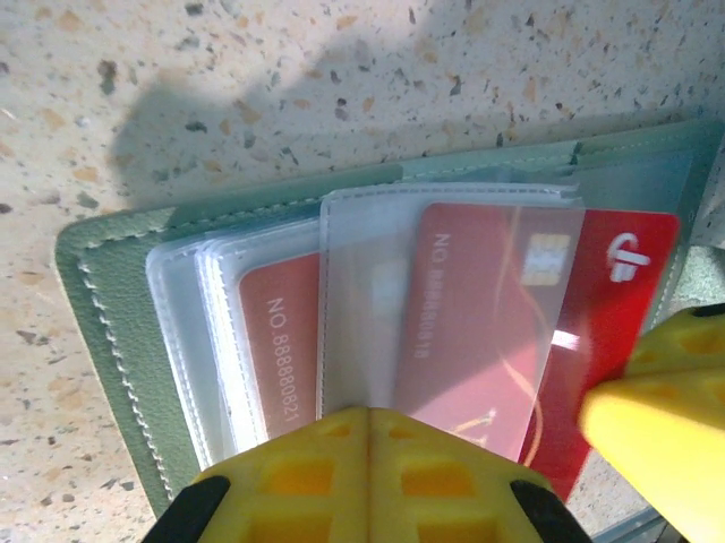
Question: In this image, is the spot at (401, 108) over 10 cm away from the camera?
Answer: no

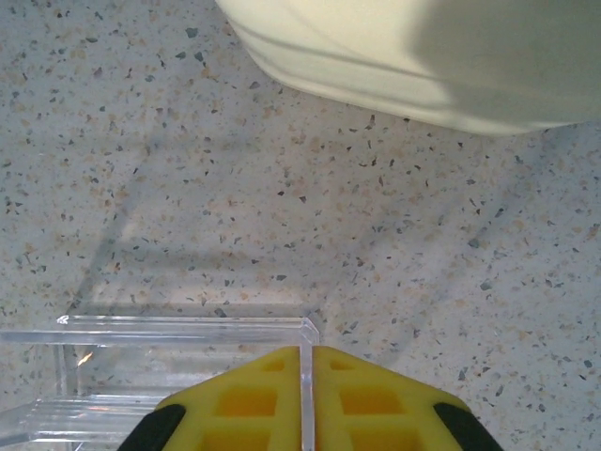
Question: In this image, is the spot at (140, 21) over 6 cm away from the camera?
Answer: yes

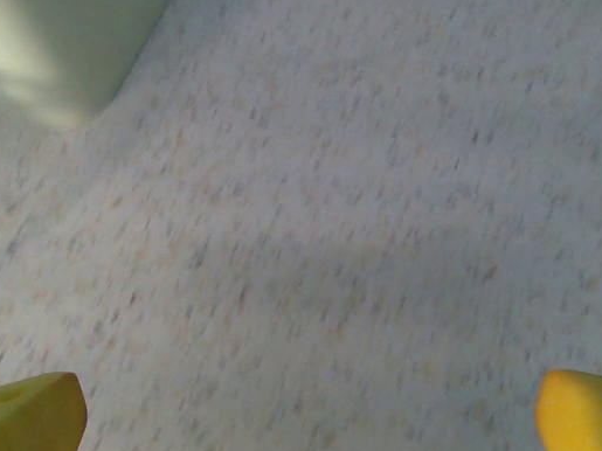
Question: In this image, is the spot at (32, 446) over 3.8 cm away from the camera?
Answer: yes

